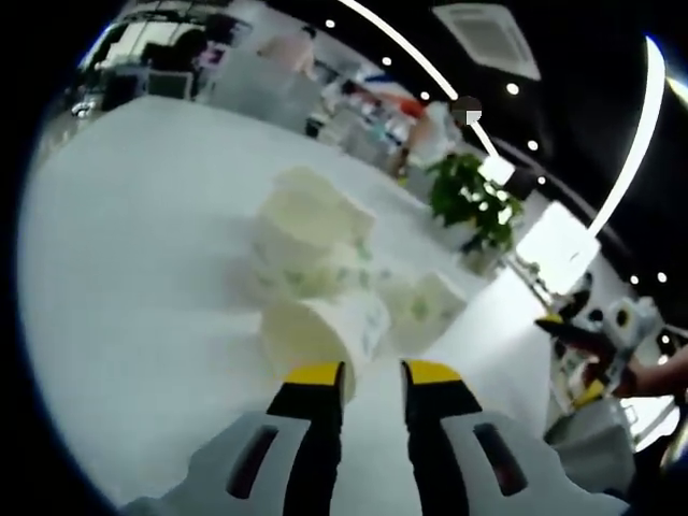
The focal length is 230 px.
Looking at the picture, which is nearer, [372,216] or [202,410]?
[202,410]

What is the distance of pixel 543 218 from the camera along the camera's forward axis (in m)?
3.967

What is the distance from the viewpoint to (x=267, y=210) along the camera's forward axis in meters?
0.141

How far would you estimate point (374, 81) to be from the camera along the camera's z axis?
154.33 inches

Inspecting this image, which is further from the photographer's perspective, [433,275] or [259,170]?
[259,170]

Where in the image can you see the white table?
[129,269]

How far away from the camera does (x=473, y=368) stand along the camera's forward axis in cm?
28.4

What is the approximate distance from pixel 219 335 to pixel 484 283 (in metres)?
0.738

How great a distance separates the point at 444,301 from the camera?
0.209m

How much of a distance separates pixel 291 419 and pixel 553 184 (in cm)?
588.8

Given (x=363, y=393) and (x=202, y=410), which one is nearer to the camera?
(x=202, y=410)

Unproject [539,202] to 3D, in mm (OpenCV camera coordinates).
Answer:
(3917, -1427, 4042)

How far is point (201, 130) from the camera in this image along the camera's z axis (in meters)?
0.359

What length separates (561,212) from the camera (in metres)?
3.636

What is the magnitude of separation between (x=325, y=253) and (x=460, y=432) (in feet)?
0.449

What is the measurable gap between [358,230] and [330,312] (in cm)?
14.1

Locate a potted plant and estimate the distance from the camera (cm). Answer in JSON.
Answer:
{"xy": [468, 199], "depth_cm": 61.6}

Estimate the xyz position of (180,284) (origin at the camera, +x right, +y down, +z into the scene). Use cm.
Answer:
(-15.1, 1.6, 13.7)

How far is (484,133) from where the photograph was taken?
4.303 m
